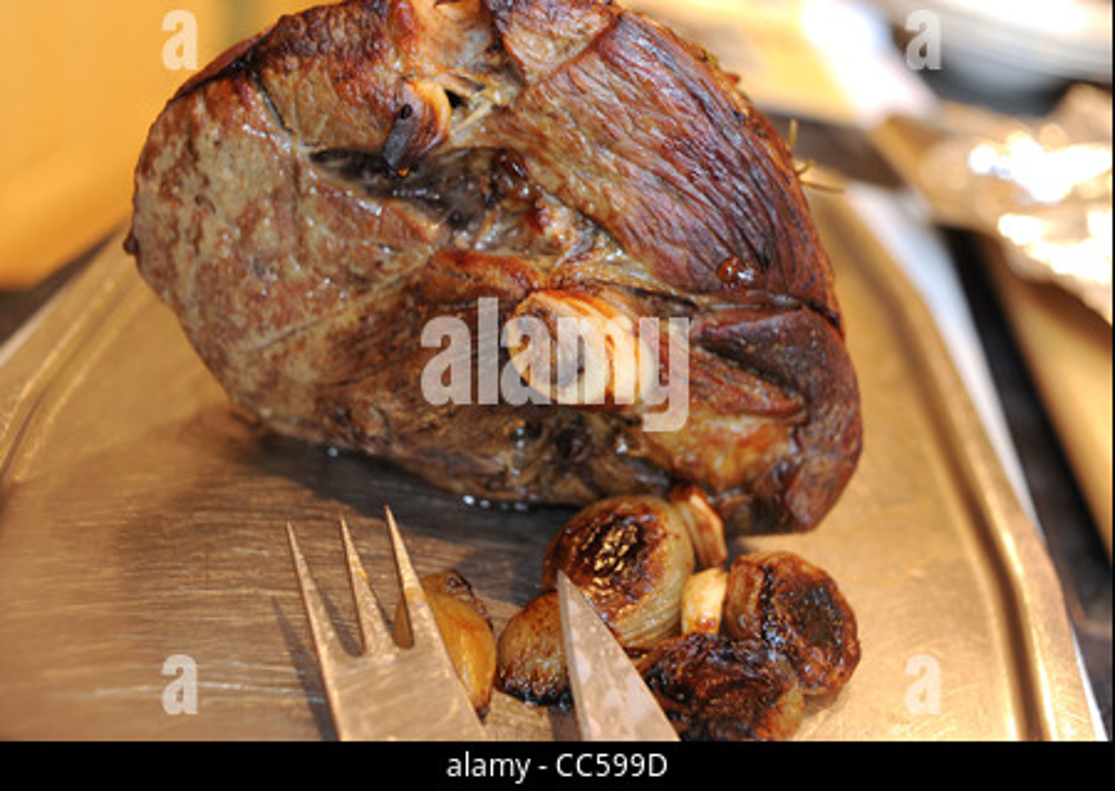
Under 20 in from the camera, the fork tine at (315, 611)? Yep.
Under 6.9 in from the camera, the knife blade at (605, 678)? Nope.
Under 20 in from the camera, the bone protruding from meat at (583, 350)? Yep.
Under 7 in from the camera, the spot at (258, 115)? Nope.
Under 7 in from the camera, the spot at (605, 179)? Nope.
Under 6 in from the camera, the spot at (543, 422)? Nope.
